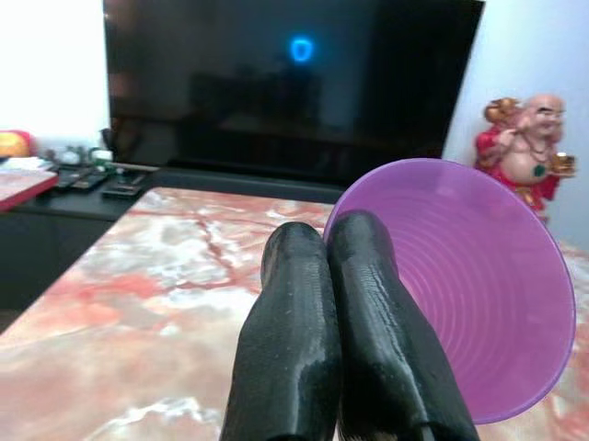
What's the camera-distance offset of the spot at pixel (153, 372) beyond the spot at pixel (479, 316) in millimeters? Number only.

186

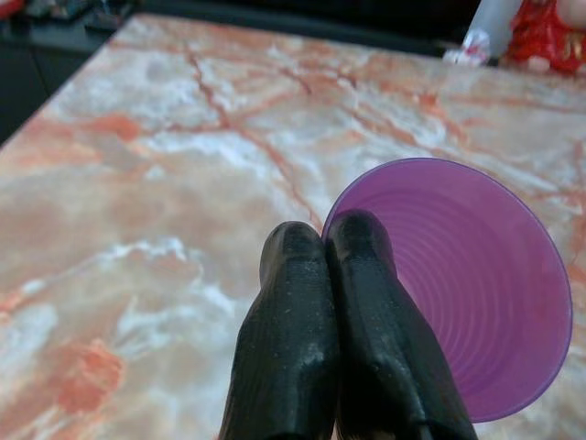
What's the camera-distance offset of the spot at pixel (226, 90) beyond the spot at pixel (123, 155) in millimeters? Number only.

125

